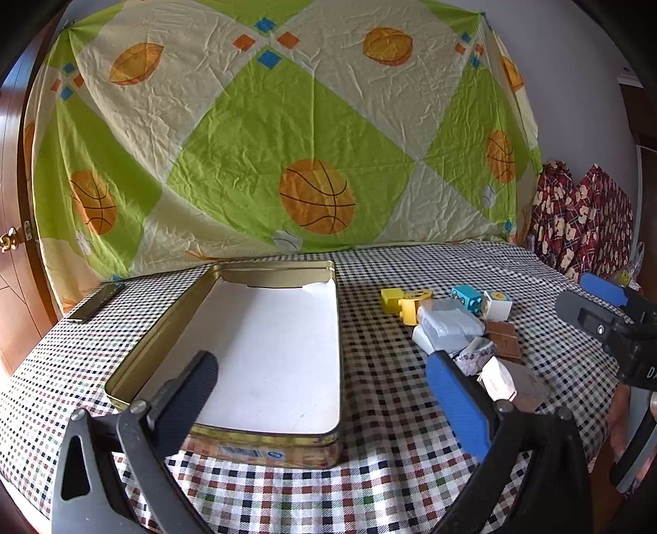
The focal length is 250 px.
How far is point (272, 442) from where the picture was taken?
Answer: Approx. 125 millimetres.
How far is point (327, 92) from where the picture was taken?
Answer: Approx. 399 millimetres.
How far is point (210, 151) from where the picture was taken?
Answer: Approx. 402 millimetres.
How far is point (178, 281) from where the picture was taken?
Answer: Approx. 460 millimetres.
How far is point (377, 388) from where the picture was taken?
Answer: Approx. 213 millimetres.
